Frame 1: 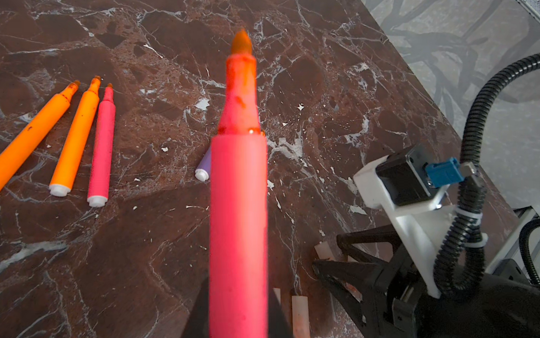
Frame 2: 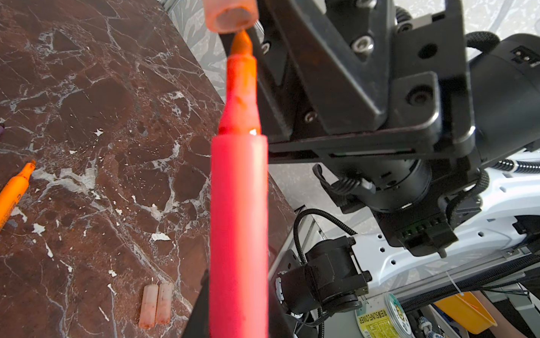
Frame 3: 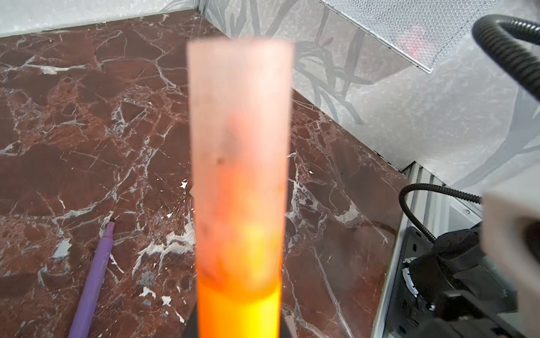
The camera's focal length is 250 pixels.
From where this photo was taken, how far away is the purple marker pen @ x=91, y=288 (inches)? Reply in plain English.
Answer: 9.6 in or so.
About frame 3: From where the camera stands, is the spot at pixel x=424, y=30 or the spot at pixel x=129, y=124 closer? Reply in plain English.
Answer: The spot at pixel x=129, y=124 is closest.
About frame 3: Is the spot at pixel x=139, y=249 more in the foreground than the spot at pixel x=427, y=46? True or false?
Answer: true
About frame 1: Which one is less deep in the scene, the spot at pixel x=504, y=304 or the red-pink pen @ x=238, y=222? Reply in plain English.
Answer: Looks like the red-pink pen @ x=238, y=222.
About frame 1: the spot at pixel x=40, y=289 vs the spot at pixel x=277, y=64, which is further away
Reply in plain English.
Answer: The spot at pixel x=277, y=64 is farther.
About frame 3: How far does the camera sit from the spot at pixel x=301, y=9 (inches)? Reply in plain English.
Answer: I'd say 24.7 in.
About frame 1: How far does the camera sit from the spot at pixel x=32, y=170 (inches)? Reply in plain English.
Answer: Roughly 7.6 in from the viewpoint.
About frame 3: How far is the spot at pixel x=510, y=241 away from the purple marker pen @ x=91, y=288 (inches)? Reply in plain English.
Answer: Estimated: 12.2 in.
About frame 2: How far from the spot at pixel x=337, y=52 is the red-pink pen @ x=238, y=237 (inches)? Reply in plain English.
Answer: Best guess: 2.4 in.
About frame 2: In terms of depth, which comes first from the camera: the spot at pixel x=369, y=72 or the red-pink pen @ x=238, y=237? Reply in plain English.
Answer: The red-pink pen @ x=238, y=237 is nearer.
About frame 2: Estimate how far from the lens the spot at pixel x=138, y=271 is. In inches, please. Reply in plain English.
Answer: Depth: 11.1 in.
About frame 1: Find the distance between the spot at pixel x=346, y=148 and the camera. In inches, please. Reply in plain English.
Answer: The spot at pixel x=346, y=148 sits about 16.0 in away.
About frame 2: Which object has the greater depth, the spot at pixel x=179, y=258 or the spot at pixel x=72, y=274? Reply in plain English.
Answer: The spot at pixel x=179, y=258 is farther.
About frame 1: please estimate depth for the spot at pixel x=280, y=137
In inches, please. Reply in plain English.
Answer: About 13.7 in from the camera.
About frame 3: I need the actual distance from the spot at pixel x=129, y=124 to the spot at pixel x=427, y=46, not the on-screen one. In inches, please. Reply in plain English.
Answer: Estimated: 20.6 in.
